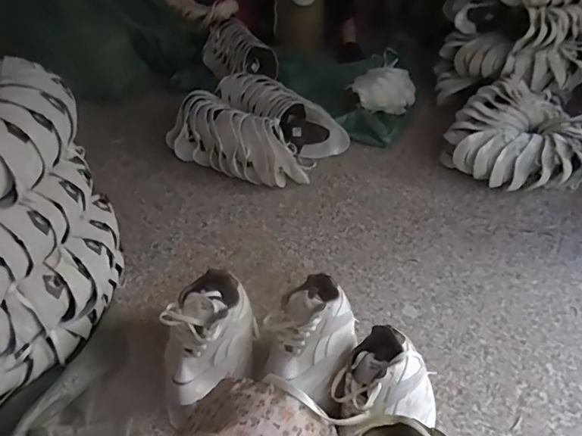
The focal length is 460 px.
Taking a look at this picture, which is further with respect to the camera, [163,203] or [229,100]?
[229,100]

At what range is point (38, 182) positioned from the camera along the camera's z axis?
0.71 meters

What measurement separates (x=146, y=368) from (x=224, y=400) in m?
0.57

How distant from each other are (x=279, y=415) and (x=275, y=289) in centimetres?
66.9

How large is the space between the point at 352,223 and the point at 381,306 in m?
0.27

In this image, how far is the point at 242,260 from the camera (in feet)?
3.59

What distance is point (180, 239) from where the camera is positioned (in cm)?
113.6

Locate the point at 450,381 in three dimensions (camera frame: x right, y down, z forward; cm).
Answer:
(30.9, 31.8, 89.4)

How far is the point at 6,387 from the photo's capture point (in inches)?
31.94

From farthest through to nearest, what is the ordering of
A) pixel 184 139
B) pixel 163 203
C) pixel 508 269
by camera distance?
pixel 184 139
pixel 163 203
pixel 508 269

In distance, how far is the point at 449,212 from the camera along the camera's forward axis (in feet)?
4.17

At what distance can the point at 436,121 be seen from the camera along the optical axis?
5.219ft

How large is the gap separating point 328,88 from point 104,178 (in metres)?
0.95

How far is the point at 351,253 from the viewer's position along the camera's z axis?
1137 mm

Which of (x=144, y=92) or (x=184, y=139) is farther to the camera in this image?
(x=144, y=92)

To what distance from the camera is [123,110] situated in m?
1.57

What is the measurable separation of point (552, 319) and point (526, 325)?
0.220 feet

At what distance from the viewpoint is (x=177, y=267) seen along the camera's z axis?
42.13 inches

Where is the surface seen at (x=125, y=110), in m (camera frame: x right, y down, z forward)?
(-0.568, -0.368, 1.582)

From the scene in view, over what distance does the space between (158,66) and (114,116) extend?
0.863 feet

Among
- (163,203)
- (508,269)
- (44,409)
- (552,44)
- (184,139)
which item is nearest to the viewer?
(44,409)

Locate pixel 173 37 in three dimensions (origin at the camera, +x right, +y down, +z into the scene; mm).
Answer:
(-440, -675, 1723)

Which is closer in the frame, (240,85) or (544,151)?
(544,151)
